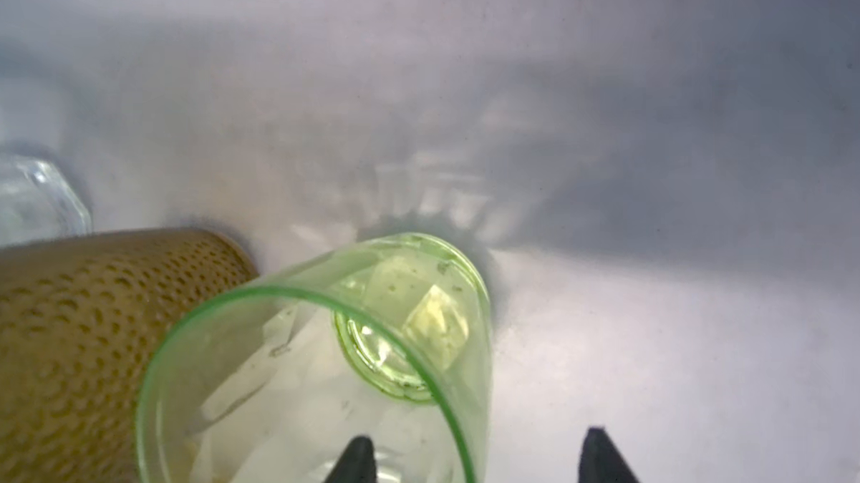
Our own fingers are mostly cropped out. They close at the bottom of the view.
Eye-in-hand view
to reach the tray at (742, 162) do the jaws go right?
Yep
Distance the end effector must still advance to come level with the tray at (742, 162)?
6.6 centimeters
